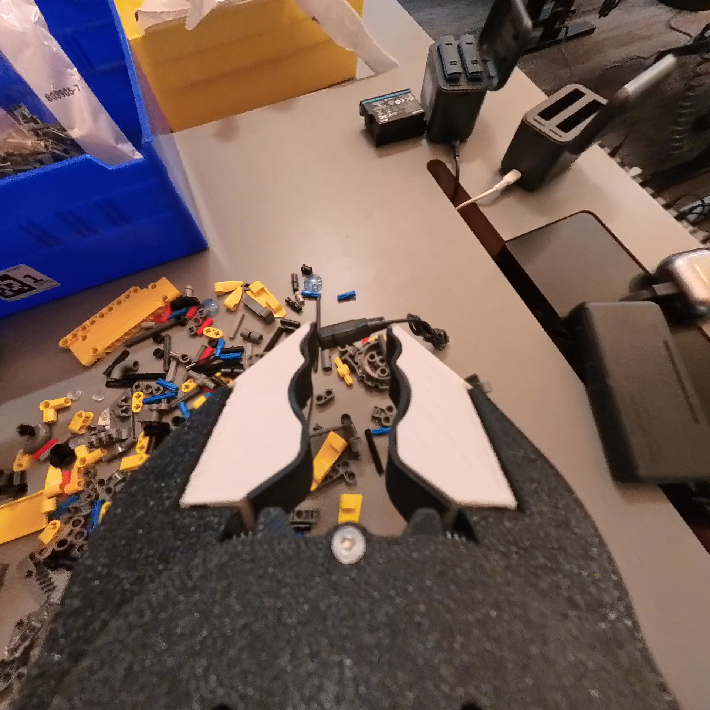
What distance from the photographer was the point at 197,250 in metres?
0.268

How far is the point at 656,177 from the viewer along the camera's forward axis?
1.265m

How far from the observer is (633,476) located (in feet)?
0.619

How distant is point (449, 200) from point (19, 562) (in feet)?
1.423

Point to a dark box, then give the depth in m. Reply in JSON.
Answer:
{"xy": [645, 384], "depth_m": 0.205}

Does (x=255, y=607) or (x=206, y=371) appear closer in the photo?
(x=255, y=607)

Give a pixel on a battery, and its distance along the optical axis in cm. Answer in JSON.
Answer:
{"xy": [392, 115], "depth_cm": 29.4}

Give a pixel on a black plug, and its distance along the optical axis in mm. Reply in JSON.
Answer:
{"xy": [342, 329], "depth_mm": 149}

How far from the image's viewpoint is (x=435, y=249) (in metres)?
0.271

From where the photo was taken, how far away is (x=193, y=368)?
0.227 m

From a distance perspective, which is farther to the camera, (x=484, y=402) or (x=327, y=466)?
(x=327, y=466)

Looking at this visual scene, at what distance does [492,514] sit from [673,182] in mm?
1932

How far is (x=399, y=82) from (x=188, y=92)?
9.74 inches

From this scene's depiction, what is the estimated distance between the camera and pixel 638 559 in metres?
0.189

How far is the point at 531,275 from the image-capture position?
26.1 centimetres

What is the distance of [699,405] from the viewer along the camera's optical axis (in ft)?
0.656

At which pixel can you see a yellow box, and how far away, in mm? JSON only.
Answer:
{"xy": [238, 65], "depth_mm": 346}

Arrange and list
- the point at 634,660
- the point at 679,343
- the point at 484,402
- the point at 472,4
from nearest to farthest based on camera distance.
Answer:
the point at 634,660 < the point at 484,402 < the point at 679,343 < the point at 472,4

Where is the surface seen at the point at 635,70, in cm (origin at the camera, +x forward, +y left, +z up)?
(151.5, -142.7, 144.8)

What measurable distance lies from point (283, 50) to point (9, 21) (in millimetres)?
246

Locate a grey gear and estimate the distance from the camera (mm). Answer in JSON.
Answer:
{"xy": [371, 363], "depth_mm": 226}

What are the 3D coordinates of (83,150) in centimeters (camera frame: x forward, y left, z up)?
(27.1, 24.7, 18.6)
